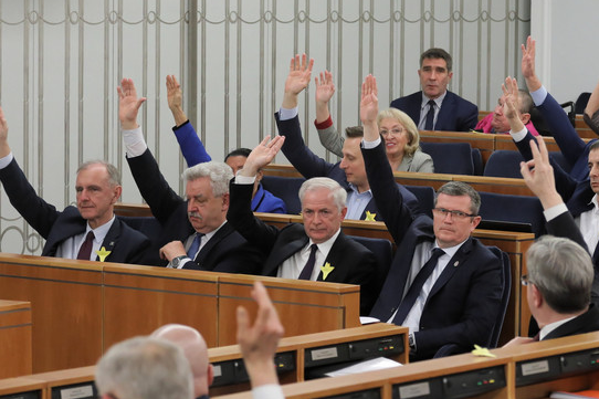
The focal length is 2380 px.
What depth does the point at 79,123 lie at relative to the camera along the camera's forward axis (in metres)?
16.9

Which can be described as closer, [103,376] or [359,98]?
[103,376]

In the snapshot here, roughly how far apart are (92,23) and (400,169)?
4.20 metres

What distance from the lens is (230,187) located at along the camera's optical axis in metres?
10.3

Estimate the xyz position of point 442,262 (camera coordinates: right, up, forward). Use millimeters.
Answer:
(574, -253, 9552)

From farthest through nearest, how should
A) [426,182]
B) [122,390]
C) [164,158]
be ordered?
[164,158] → [426,182] → [122,390]

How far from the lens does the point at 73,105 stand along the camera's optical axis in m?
16.9

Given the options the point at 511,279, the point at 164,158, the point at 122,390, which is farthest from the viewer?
the point at 164,158

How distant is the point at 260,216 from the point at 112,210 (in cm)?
74

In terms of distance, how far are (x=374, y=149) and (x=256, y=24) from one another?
7.91 metres

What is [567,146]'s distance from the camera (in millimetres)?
12593

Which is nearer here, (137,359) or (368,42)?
(137,359)

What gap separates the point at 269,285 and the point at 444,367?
2.92 m

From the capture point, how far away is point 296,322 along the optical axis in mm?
8446

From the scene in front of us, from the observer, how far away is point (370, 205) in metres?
11.6

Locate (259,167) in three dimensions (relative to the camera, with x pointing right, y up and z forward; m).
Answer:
(-0.17, 0.14, 10.23)

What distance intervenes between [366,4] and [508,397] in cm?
1300

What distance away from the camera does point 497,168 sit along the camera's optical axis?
1366 cm

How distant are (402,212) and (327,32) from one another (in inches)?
338

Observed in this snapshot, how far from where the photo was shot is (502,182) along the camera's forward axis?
39.0ft

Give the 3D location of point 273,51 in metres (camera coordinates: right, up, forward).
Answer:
(-0.20, 1.12, 18.09)

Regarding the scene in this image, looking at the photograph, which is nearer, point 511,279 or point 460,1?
point 511,279

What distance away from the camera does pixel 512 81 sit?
1209 centimetres
